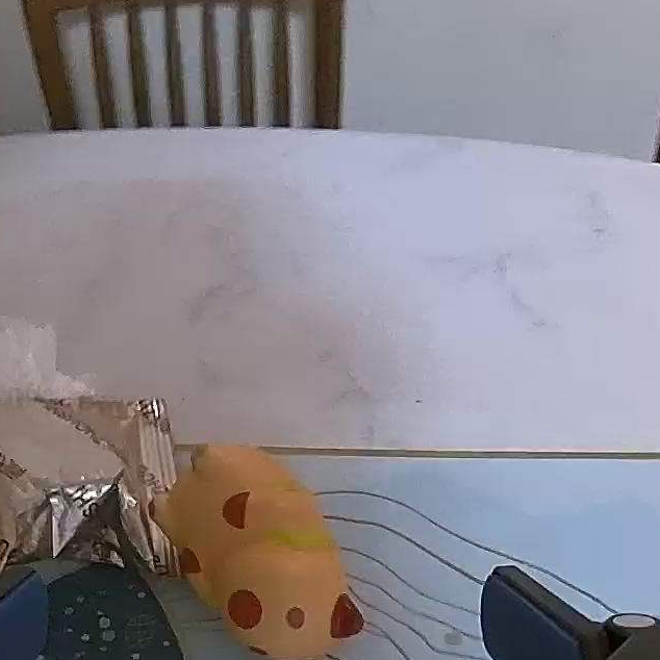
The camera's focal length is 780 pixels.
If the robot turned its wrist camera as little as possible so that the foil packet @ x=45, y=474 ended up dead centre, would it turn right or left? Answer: left
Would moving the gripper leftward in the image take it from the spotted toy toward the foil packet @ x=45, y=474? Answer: yes
